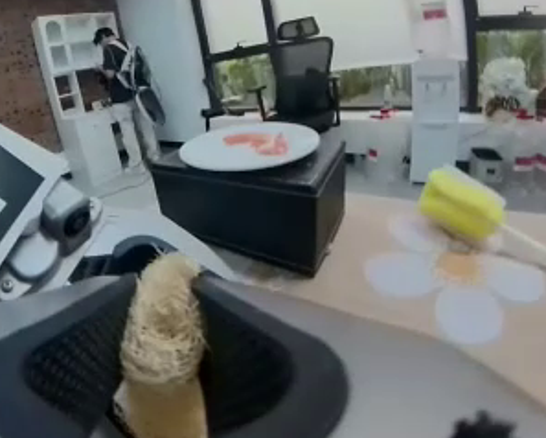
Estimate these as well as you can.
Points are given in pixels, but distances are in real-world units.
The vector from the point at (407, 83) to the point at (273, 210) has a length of 2.59 meters.
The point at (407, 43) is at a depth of 2.06 meters.
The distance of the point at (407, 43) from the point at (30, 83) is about 3.68 meters.
